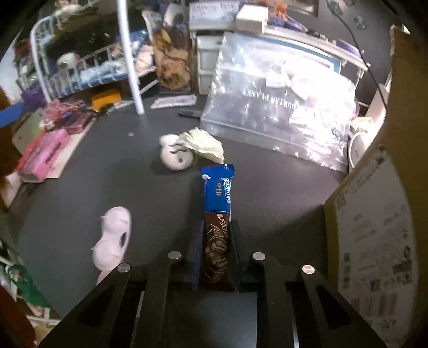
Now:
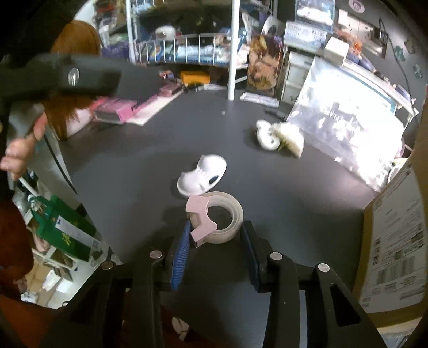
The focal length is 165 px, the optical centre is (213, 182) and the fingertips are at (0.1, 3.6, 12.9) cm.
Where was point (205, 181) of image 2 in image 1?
[115, 247]
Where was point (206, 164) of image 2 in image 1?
[109, 225]
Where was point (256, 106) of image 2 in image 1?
[169, 112]
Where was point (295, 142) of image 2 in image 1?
[210, 151]
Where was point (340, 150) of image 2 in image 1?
[278, 135]
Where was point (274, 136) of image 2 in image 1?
[182, 151]
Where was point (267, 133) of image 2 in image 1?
[171, 152]
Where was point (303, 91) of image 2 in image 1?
[216, 77]
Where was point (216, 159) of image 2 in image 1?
[116, 213]
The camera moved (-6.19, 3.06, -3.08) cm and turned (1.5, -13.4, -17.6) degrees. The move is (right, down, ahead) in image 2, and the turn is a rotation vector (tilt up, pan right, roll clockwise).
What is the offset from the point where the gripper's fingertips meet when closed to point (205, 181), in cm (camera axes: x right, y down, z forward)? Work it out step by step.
Same point in image 1: (115, 247)
Lens distortion: too large to triangulate
Depth by eye ≈ 16.2 cm
Right of the camera = (x - centre x) · depth / focal length = (205 - 213) · 16.2 / 165 = -0.8 cm
Down from the camera = (y - centre y) · depth / focal length = (181 - 182) · 16.2 / 165 = -0.1 cm
From the fingertips = (right, down, depth) - fingertips = (-0.8, -0.1, 16.2) - (0.1, 3.6, 12.9) = (-0.9, -3.7, 3.3) cm
Between the fingers? no
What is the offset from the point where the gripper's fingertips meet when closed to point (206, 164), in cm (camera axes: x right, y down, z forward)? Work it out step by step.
Same point in image 1: (109, 225)
Lens distortion: too large to triangulate
Depth by eye ≈ 17.2 cm
Right of the camera = (x - centre x) · depth / focal length = (206 - 213) · 17.2 / 165 = -0.7 cm
Down from the camera = (y - centre y) · depth / focal length = (164 - 182) · 17.2 / 165 = -1.9 cm
From the fingertips = (right, down, depth) - fingertips = (-0.7, -1.9, 17.2) - (0.1, 3.6, 12.9) = (-0.8, -5.5, 4.3) cm
Between the fingers? no
